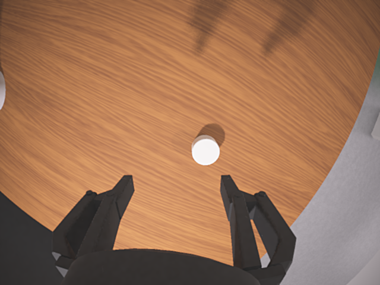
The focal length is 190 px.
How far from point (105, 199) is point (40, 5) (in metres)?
0.362

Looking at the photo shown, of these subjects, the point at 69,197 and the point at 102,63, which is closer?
the point at 102,63

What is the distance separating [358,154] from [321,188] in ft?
1.713

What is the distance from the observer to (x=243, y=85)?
247 millimetres

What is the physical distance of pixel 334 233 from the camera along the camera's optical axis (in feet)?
4.969

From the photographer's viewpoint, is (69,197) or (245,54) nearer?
(245,54)

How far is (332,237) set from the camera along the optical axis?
5.030 ft

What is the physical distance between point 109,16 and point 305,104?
32.7 cm

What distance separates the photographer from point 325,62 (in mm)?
236

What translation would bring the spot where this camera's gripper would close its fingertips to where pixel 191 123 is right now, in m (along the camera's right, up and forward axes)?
(0.011, 0.057, 0.124)

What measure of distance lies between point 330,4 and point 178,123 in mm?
357

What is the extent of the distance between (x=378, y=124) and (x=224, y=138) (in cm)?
195.4

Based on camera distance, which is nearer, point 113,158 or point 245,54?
point 245,54

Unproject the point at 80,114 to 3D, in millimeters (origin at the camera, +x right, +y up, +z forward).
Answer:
(-167, 43, 250)

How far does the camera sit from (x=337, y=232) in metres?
1.514

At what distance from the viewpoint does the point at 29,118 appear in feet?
0.809

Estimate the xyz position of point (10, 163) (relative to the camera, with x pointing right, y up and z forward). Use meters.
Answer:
(-0.385, -0.045, 0.269)

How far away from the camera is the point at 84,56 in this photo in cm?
22.7

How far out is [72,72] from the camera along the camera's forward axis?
23.2 centimetres

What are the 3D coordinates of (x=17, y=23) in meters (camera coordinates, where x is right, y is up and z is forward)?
(-0.328, 0.226, 0.194)

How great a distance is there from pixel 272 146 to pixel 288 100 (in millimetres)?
76

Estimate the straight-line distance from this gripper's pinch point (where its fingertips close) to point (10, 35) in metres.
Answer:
0.418

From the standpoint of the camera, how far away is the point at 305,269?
1.666 m

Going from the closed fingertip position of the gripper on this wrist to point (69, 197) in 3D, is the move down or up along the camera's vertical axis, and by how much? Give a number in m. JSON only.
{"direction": "down", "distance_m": 0.072}

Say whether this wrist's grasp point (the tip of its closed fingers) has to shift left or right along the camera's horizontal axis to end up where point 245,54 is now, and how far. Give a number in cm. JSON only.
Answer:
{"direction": "right", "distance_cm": 8.9}
